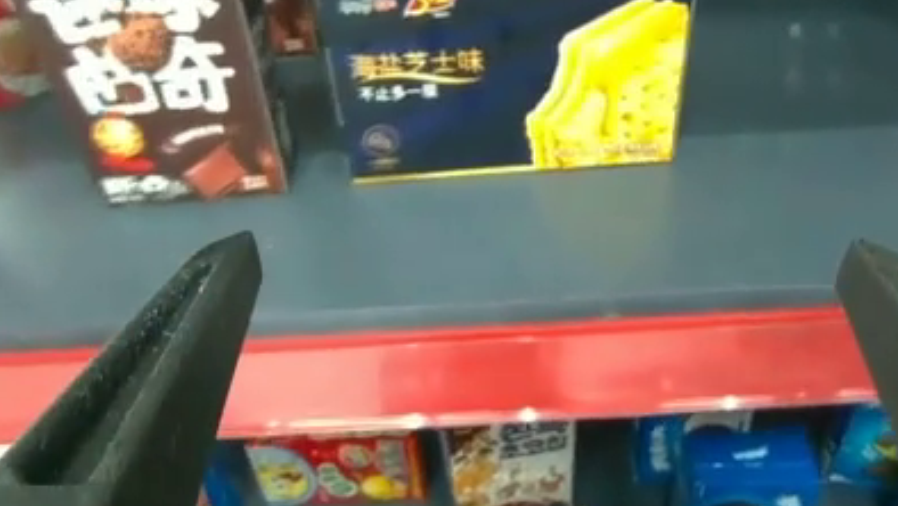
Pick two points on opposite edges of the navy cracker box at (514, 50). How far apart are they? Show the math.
True span ≈ 15.7 cm
Edge pixels: (326, 61), (688, 41)
Span in pixels = √((688 - 326)² + (61 - 41)²) = 363 px
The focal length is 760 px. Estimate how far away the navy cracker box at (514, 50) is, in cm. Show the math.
Depth = focal length · true span / span in pixels = 760 · 15.7 / 363 = 32.9 cm
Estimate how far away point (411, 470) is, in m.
0.656
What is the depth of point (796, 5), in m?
0.502
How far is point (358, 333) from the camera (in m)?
0.298
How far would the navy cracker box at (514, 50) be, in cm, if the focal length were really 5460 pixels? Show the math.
Depth = focal length · true span / span in pixels = 5460 · 15.7 / 363 = 236.1 cm
